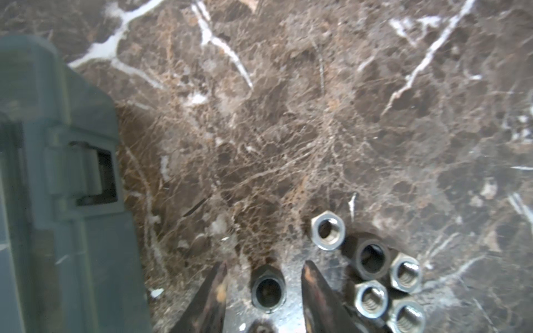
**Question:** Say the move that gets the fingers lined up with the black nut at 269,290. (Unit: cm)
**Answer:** right: 0.3 centimetres, down: 2.8 centimetres

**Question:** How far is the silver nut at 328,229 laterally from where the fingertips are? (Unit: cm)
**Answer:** right: 4.3 centimetres

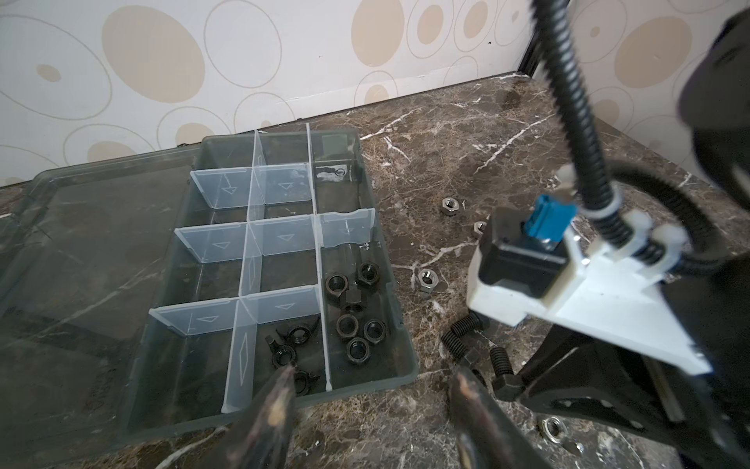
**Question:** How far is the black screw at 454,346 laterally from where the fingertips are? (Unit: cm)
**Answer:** right: 7.5 centimetres

